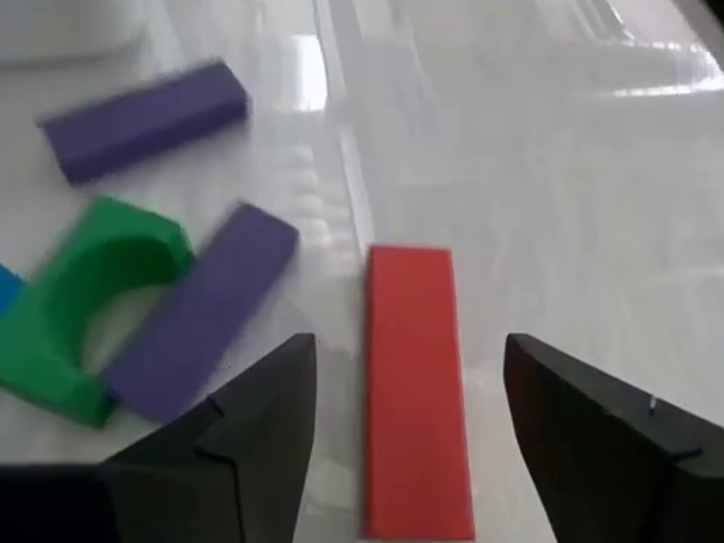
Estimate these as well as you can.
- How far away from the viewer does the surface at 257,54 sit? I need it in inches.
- 9.7 inches.
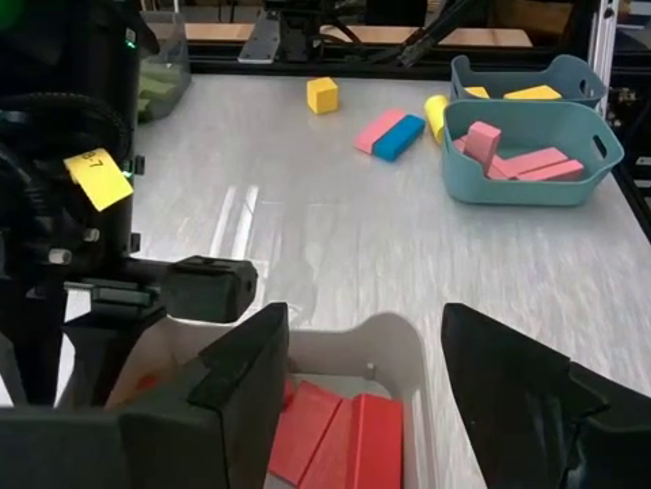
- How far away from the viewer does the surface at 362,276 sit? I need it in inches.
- 15.5 inches.
